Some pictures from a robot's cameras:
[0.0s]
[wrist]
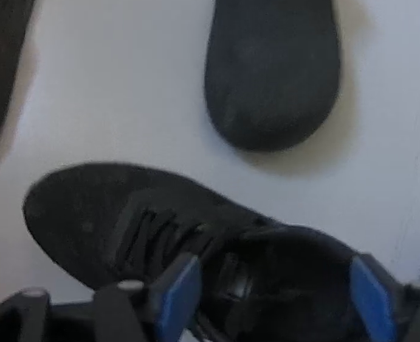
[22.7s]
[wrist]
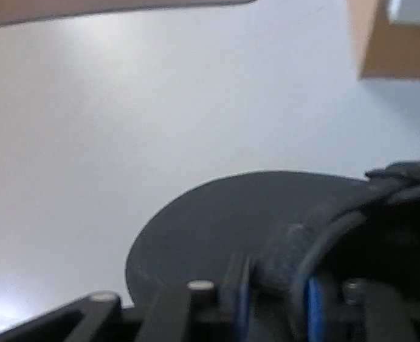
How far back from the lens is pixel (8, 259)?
34.6 cm
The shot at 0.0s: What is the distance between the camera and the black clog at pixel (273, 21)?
36.0 cm
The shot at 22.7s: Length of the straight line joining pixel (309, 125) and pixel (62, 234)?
22.2 cm
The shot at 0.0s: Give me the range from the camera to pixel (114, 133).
41.9 cm
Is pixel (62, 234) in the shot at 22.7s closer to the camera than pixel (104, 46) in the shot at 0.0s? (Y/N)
Y
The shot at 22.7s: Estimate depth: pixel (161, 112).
38.6 cm
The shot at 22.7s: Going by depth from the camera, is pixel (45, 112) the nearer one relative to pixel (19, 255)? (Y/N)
N
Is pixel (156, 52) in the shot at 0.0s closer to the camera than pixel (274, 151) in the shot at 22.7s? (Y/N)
N
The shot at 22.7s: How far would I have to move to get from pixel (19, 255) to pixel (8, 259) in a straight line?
1.2 cm
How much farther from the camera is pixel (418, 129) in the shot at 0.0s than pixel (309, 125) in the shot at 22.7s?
7.1 cm
